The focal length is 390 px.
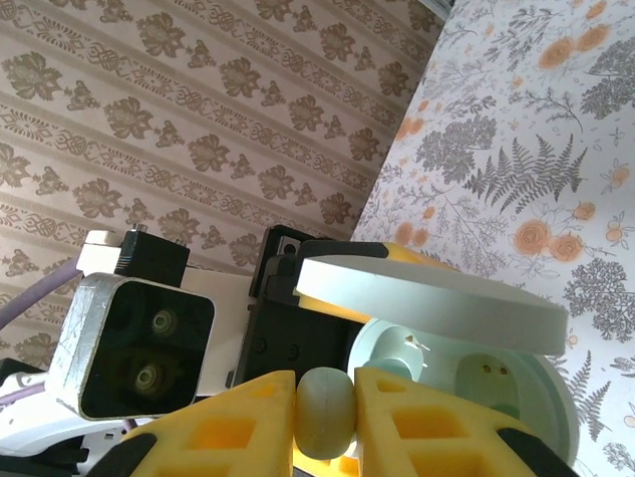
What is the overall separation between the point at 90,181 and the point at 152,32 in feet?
0.844

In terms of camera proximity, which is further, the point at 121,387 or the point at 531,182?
the point at 531,182

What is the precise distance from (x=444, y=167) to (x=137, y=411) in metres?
0.546

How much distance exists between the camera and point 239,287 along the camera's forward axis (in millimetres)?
181

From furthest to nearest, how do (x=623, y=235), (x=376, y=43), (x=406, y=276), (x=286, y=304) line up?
1. (x=376, y=43)
2. (x=623, y=235)
3. (x=286, y=304)
4. (x=406, y=276)

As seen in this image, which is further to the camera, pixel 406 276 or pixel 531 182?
pixel 531 182

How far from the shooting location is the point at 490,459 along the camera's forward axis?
0.182 ft

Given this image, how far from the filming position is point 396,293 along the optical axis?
3.08 inches

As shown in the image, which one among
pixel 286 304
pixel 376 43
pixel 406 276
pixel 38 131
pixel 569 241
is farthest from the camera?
pixel 376 43

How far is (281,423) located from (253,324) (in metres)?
0.097

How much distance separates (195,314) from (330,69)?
0.689 metres

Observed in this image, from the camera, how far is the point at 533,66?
499 mm

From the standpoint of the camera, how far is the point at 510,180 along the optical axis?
473mm

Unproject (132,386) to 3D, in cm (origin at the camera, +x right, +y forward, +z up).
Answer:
(-5.8, 12.3, -4.7)

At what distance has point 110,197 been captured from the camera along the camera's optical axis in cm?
65.2

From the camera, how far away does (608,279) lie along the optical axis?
34.4 centimetres

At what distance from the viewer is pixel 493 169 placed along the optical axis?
502mm

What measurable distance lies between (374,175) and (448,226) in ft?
1.026

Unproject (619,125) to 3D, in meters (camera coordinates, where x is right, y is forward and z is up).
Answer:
(0.298, 0.380, 0.112)

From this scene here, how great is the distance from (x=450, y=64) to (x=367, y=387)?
69.6cm

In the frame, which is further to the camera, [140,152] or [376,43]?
[376,43]

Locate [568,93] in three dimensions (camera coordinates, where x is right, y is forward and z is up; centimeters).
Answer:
(28.8, 44.2, 16.6)

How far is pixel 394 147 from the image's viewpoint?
72.5 centimetres
